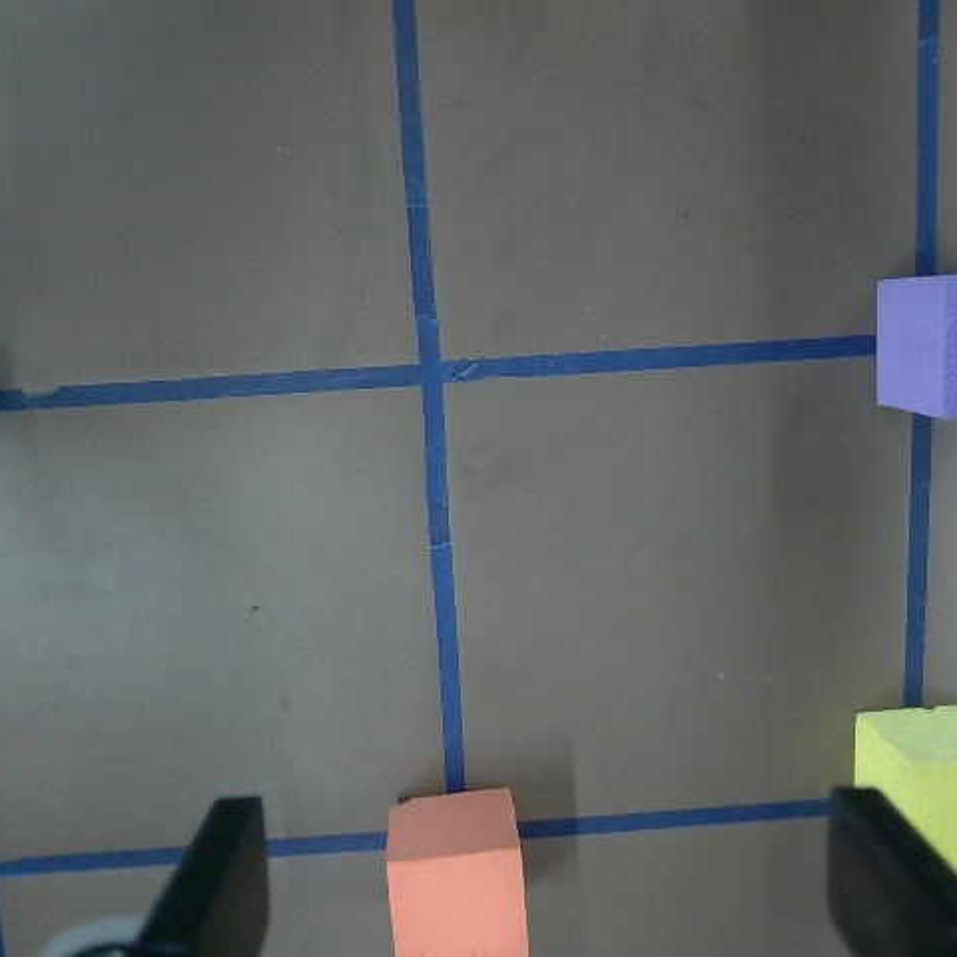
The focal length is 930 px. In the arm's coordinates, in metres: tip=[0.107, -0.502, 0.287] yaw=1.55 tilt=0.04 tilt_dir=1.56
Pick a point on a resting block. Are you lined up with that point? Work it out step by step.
Resting block: pixel (950, 766)
Spot straight below the gripper: (477, 531)
Offset right in the picture ≈ 0.210 m
Offset up in the picture ≈ -0.104 m
Picture right, in the arm's axes = (cos(yaw), sin(yaw)) = (cos(1.55), sin(1.55)) = (0.021, 1.000)
Picture up, in the arm's axes = (-sin(yaw), cos(yaw)) = (-1.000, 0.021)
Move = offset right × picture right + offset up × picture up = 0.210 × (0.021, 1.000) + (-0.104) × (-1.000, 0.021) = (0.108, 0.208) m
Goal = tip + move = (0.107, -0.502) + (0.108, 0.208) = (0.215, -0.294) m
Length of the move = √(0.108² + 0.208²) = 0.234 m
Lined up (within 0.02 m)? 0.234 ≥ 0.02, so no
